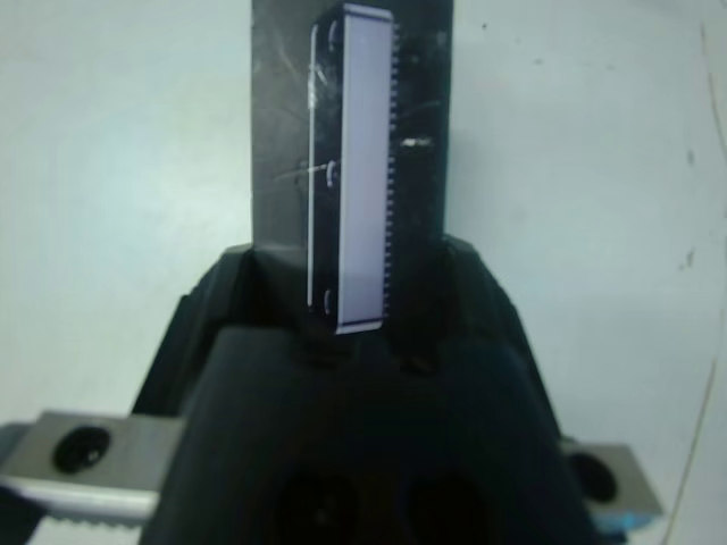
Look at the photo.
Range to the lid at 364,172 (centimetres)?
approx. 8.4 centimeters

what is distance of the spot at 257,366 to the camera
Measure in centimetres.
approx. 5.3 centimeters

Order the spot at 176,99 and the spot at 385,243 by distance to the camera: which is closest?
the spot at 385,243

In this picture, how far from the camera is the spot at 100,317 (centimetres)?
approx. 15.1 centimeters

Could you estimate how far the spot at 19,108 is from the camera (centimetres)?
approx. 16.0 centimeters

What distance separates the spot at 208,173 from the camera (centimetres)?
approx. 15.7 centimeters

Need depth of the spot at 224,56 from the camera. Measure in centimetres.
approx. 16.2 centimeters

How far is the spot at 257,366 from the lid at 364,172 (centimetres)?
approx. 5.5 centimeters

